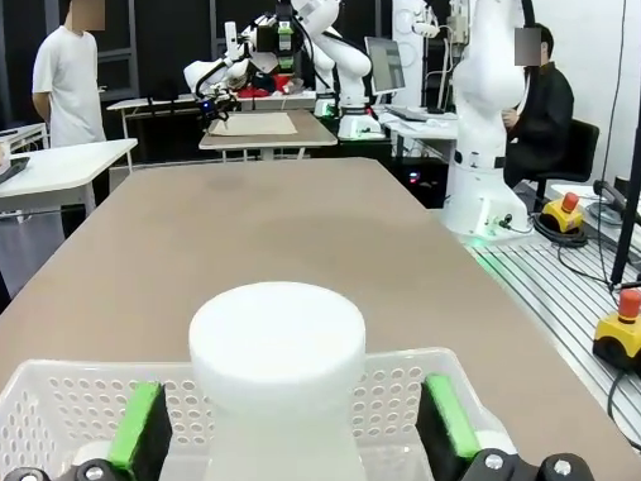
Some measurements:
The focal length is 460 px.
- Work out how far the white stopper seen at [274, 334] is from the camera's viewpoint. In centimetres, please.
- About 12.4 centimetres
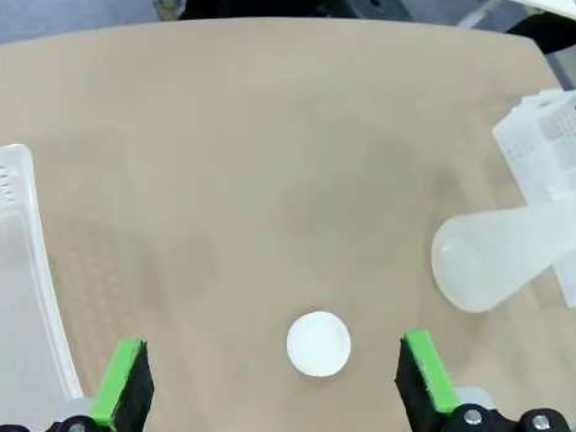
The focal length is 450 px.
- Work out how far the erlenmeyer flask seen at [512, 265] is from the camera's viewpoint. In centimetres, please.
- About 37.5 centimetres
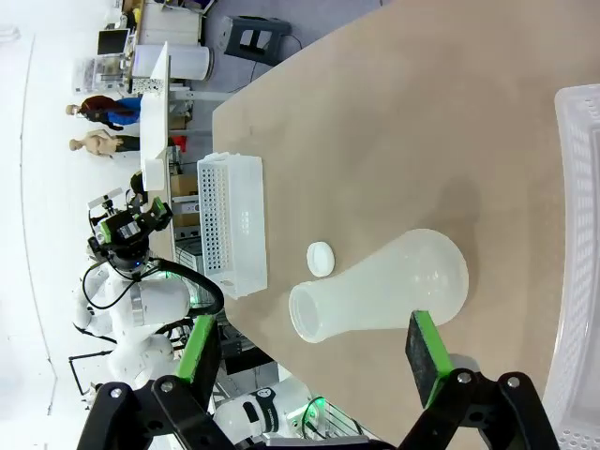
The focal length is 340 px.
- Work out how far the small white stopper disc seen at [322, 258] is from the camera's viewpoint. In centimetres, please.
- About 50.9 centimetres
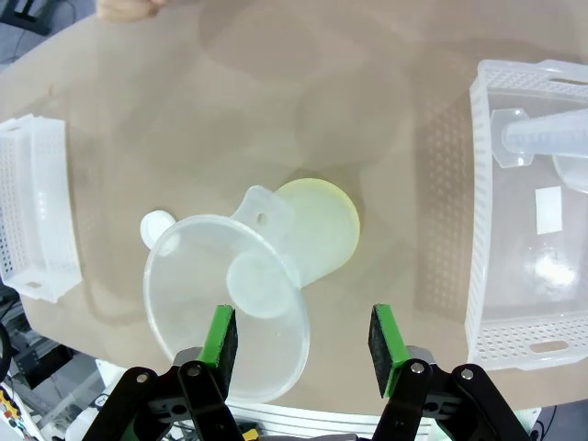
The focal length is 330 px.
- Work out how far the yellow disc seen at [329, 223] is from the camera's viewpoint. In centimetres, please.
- About 29.3 centimetres
